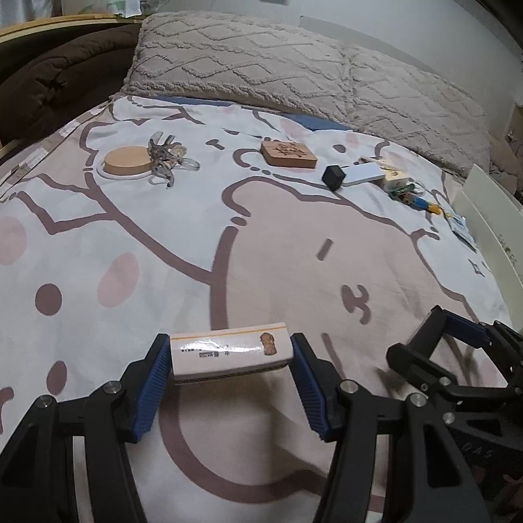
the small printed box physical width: 0.02 m
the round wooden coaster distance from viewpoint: 0.26 m
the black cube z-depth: 0.28 m
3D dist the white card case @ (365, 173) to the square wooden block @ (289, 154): 0.12 m
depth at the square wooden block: 0.32 m
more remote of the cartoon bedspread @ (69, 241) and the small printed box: The cartoon bedspread
